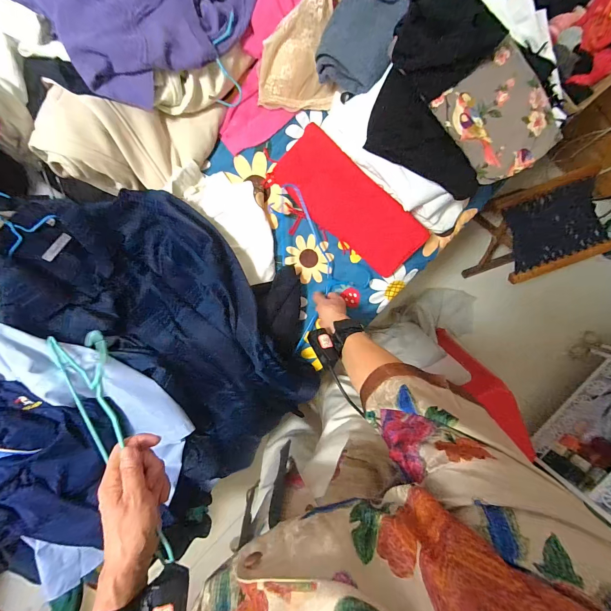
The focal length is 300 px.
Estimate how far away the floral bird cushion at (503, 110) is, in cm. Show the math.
Edges: (472, 72), (533, 165)
Actual size ≈ 16.6 cm
Size in the image = sqrt((533 - 472)^2 + (165 - 72)^2) = 111 px
Depth = focal length * actual size / size in the image = 300 * 16.6 / 111 = 44.9 cm
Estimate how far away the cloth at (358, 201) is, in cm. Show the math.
Edges: (290, 148), (407, 260)
Actual size ≈ 33.9 cm
Size in the image = sqrt((407 - 290)^2 + (260 - 148)^2) = 162 px
Depth = focal length * actual size / size in the image = 300 * 33.9 / 162 = 62.8 cm
